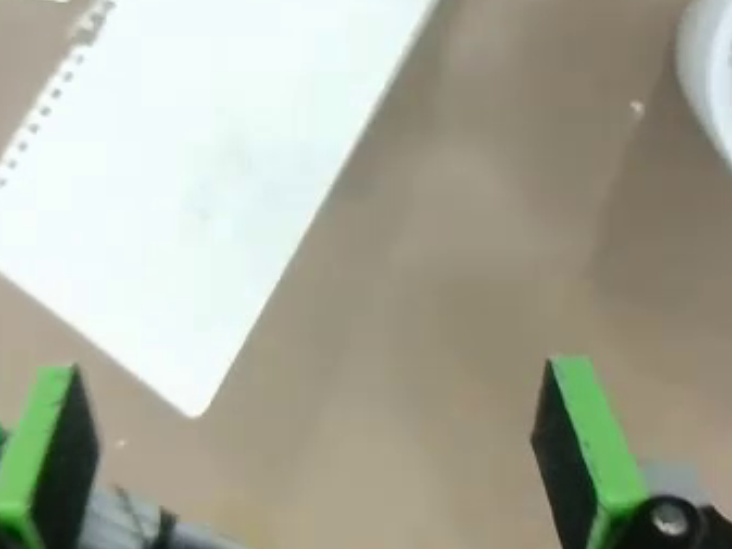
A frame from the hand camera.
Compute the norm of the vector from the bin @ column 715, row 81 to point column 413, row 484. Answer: About 0.334 m
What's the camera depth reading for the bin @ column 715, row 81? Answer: About 0.247 m
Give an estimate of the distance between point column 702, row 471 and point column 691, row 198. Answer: About 0.170 m
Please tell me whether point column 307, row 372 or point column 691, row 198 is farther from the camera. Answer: Point column 307, row 372
